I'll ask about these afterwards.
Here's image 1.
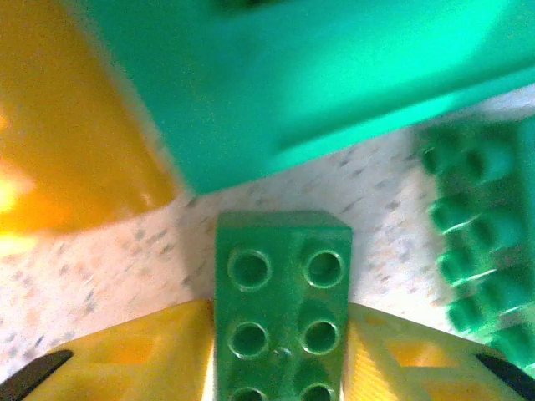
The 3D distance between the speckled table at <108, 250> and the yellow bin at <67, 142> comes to 2.2 inches.
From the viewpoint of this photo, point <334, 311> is 3.1 inches away.
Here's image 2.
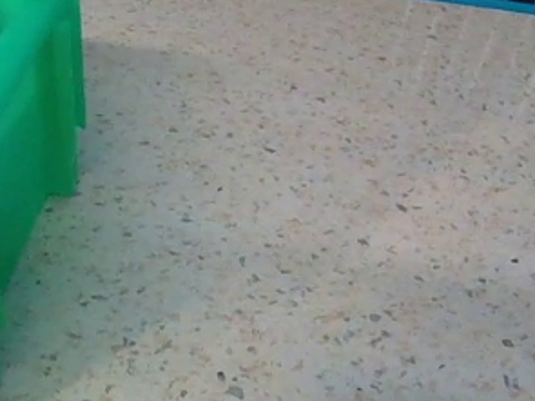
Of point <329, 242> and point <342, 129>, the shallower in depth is point <329, 242>.
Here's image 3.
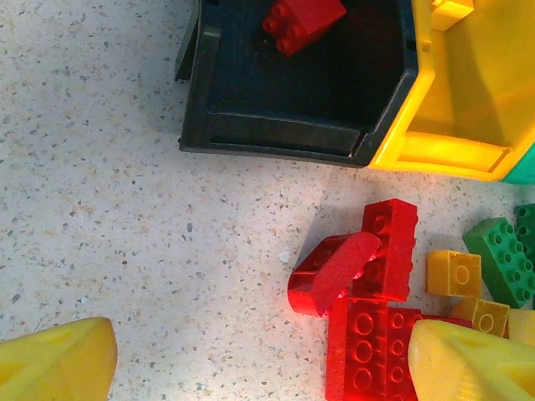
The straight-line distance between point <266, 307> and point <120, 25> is 7.7 inches.
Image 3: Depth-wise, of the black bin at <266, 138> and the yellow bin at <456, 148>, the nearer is the black bin.
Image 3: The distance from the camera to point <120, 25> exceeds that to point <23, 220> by 1.4 inches.
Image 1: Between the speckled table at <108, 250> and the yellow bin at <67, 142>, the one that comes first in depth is the yellow bin.
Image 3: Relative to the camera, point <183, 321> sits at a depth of 8.7 inches.
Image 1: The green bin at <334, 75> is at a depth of 1.8 inches.
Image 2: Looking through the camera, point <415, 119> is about 12.8 inches away.
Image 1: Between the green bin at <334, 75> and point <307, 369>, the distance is 2.7 inches.
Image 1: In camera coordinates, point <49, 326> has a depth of 3.5 inches.
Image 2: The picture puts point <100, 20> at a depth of 14.1 inches.
